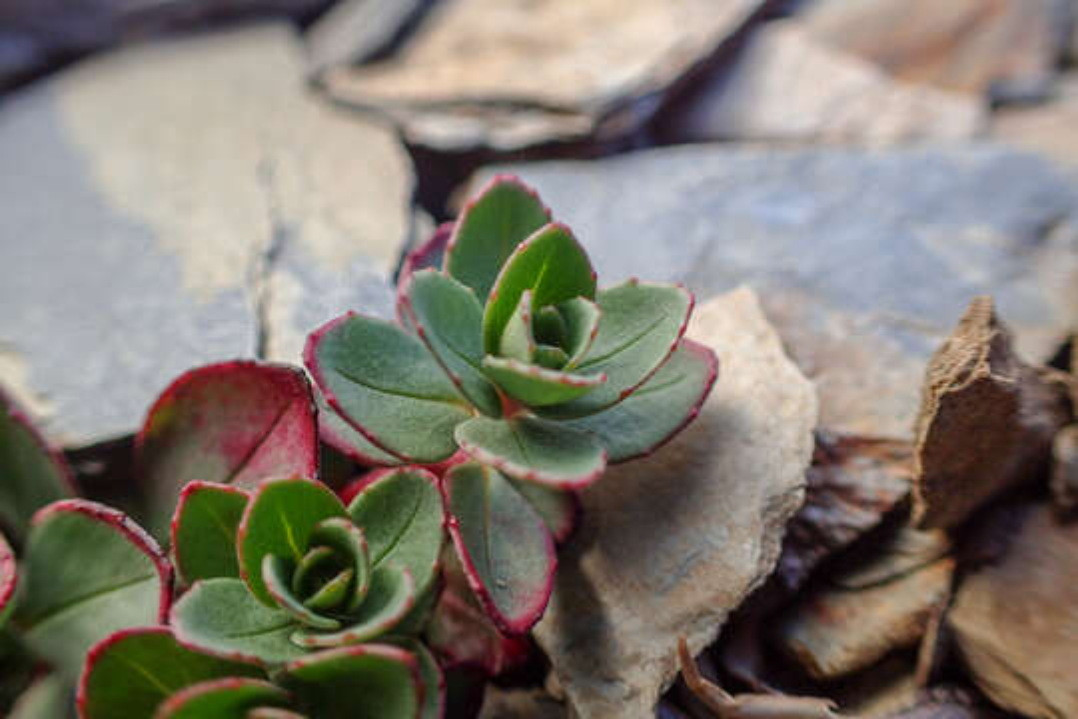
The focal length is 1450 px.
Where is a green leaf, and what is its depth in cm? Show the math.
Position in the image: (226, 432)
Edge pixels: (140, 470), (310, 396)
Span in pixels = sqrt((310 - 140)**2 + (470 - 396)**2) = 185 px
True span ~ 1.7 cm
Distance from the camera = focal length * true span / span in pixels = 1450 * 1.7 / 185 = 13.3 cm
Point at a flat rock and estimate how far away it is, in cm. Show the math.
Position in the image: (821, 96)
Edge pixels: (701, 88), (985, 112)
Span in pixels = sqrt((985 - 701)**2 + (112 - 88)**2) = 285 px
True span ~ 4.2 cm
Distance from the camera = focal length * true span / span in pixels = 1450 * 4.2 / 285 = 21.4 cm
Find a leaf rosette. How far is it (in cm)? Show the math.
Position in the image: (512, 384)
Edge pixels: (480, 600), (559, 224)
Span in pixels = sqrt((559 - 480)**2 + (600 - 224)**2) = 384 px
True span ~ 3.2 cm
Distance from the camera = focal length * true span / span in pixels = 1450 * 3.2 / 384 = 12.1 cm
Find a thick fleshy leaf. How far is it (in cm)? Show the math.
Position in the image: (88, 580)
Edge pixels: (38, 654), (130, 520)
Span in pixels = sqrt((130 - 38)**2 + (654 - 520)**2) = 163 px
True span ~ 1.3 cm
Distance from the camera = focal length * true span / span in pixels = 1450 * 1.3 / 163 = 11.6 cm
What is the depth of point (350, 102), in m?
0.206
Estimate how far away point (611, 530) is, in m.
0.132
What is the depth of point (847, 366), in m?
0.153
